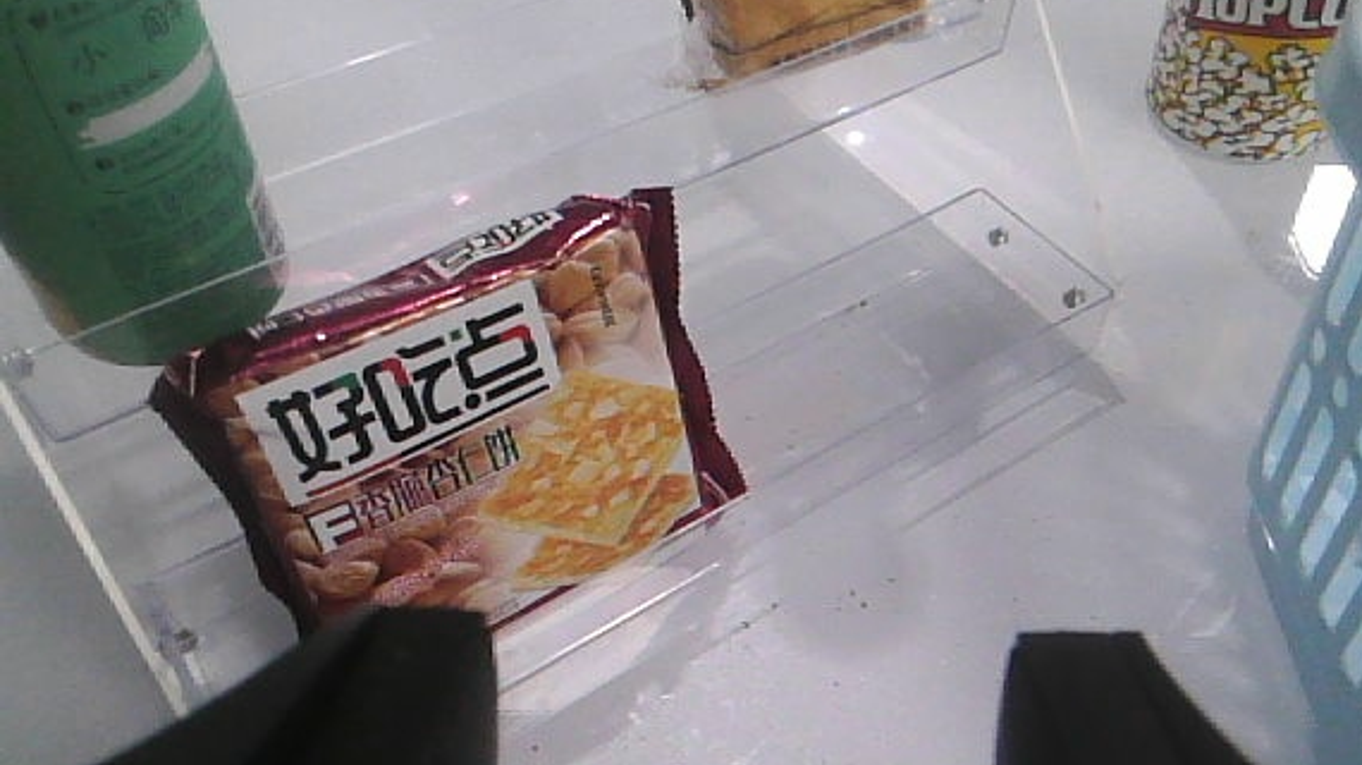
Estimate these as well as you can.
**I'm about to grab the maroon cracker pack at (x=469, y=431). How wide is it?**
I'd say 13.7 centimeters.

